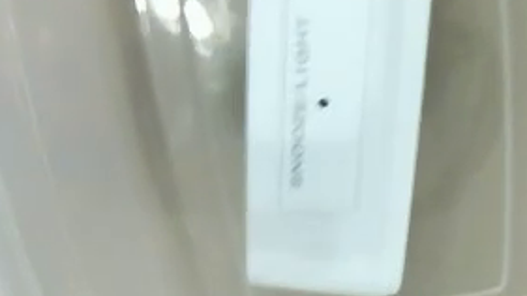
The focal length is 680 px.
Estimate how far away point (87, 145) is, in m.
0.266
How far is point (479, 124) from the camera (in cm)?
25.9
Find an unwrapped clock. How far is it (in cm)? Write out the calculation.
Position in the image: (336, 115)
Edge pixels: (246, 63), (424, 75)
Size in the image = √((424 - 246)² + (75 - 63)²) = 178 px
Physical size ≈ 4.7 cm
Depth = focal length · physical size / size in the image = 680 · 4.7 / 178 = 18.0 cm
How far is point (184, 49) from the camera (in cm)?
25.1
